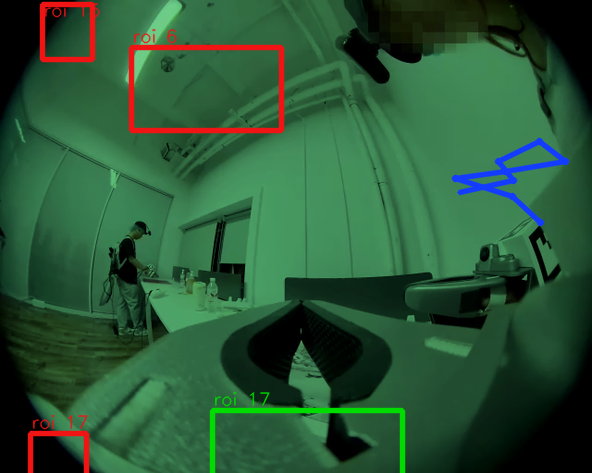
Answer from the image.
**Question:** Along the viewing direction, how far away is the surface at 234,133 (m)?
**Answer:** 1.606 meters

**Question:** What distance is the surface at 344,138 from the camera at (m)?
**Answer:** 1.066 meters

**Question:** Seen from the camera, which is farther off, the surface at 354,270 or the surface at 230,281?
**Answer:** the surface at 230,281

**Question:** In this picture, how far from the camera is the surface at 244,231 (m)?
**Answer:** 1.590 meters

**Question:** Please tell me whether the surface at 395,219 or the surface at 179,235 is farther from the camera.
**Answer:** the surface at 179,235

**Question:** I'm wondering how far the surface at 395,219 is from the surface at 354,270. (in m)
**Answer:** 0.378 meters

